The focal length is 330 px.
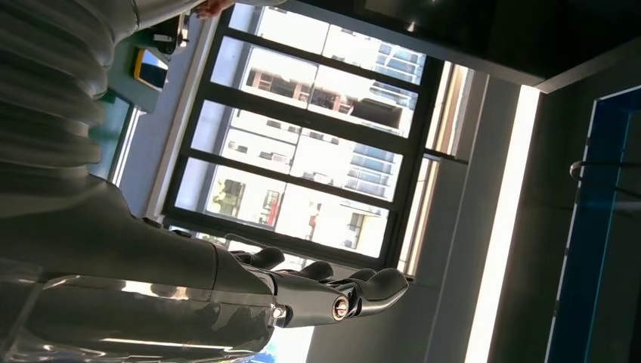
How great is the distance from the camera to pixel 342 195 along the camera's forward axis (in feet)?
10.08

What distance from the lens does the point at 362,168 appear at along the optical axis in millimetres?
3110

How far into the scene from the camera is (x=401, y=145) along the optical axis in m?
3.13

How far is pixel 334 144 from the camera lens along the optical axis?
310.1 cm

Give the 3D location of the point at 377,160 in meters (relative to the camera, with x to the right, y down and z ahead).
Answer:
(0.555, -0.241, 3.125)

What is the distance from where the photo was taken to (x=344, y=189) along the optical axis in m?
3.08

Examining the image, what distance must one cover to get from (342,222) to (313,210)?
0.30 m

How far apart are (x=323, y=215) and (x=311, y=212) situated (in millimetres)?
116

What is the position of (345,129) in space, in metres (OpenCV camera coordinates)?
(0.249, -0.534, 3.101)

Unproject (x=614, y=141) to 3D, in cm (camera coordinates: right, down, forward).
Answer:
(145.6, -21.7, 158.9)

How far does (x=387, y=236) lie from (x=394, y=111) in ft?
3.97

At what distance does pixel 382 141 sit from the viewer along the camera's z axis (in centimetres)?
311.8

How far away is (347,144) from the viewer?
3.11m

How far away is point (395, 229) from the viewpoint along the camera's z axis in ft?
10.10

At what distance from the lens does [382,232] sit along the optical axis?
3.09 m
